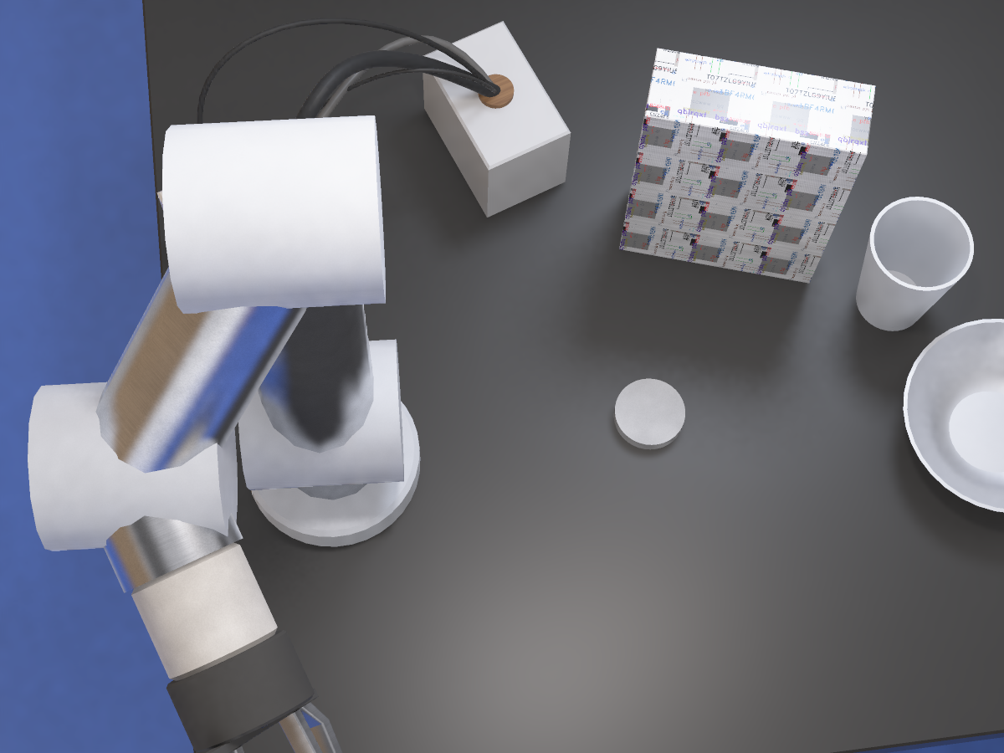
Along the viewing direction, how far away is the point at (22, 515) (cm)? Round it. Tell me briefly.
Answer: Its depth is about 215 centimetres.
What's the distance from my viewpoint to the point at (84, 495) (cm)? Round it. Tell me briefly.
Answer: I'd say 103 centimetres.
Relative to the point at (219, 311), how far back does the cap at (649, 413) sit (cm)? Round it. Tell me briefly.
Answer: That's about 42 centimetres.
